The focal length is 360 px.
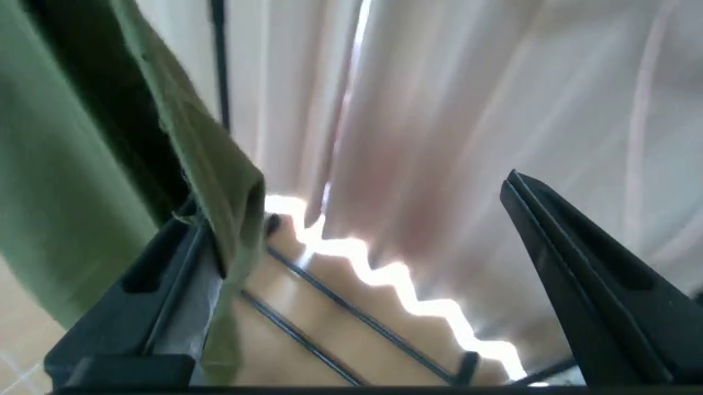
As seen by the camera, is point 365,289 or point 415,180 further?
point 365,289

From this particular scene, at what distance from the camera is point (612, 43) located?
492mm

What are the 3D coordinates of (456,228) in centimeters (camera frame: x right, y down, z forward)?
(26.1, 7.4, 88.4)

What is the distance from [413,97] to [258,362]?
77.0 centimetres

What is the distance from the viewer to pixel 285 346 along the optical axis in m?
0.977

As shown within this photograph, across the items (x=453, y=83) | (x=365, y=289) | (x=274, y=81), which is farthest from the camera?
(x=365, y=289)

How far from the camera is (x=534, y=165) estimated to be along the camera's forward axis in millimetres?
670

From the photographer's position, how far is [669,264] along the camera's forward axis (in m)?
0.669

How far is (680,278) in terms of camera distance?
0.676 meters

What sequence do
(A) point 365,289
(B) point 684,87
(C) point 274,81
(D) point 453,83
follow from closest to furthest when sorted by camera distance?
(B) point 684,87 < (D) point 453,83 < (C) point 274,81 < (A) point 365,289

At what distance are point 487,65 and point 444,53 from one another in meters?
0.075

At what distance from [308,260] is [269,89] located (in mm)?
536

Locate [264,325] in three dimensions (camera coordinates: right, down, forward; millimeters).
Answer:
(-242, 354, 997)

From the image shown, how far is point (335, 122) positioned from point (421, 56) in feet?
0.884

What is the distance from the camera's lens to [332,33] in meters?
0.675

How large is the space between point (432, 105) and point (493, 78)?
127 mm

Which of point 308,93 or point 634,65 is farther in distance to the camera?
point 308,93

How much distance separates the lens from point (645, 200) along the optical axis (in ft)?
2.016

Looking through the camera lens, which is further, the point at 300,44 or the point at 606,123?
the point at 300,44

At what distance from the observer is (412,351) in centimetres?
102.0

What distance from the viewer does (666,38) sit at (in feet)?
1.518

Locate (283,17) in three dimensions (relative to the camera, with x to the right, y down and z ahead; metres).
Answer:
(-0.133, -0.362, 0.706)

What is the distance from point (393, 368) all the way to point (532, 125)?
2.392 ft
